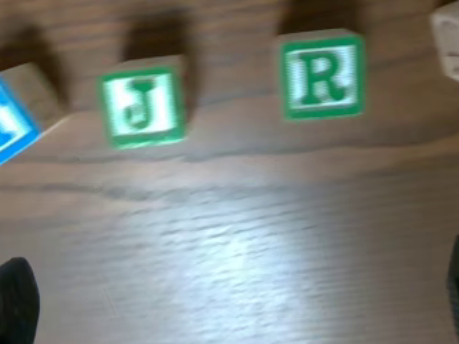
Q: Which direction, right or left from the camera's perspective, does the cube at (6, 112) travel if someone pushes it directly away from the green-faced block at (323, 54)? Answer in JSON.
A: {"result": "left"}
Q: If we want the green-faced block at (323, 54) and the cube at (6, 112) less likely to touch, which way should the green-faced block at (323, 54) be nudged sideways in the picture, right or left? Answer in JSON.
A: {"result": "right"}
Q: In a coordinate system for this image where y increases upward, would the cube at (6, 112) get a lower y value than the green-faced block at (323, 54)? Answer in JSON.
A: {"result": "yes"}
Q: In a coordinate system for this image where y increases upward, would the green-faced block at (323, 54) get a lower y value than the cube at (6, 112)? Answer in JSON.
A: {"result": "no"}
